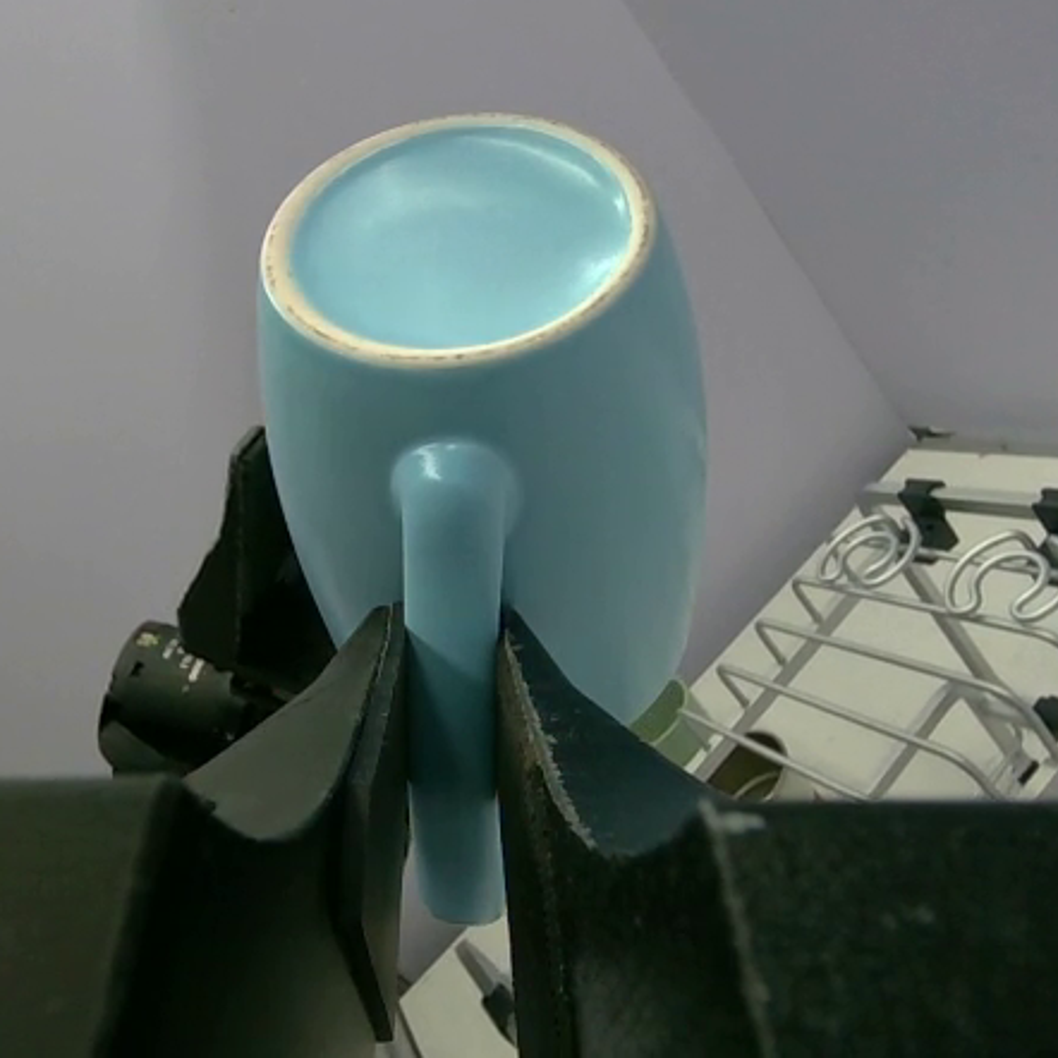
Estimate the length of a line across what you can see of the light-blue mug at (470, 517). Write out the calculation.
True span ≈ 6.6 cm
Endpoints: (299, 554), (704, 468)
Span in pixels = √((704 − 299)² + (554 − 468)²) = 414 px
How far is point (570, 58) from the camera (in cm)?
82.5
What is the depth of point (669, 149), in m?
0.855
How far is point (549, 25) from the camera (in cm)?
81.8
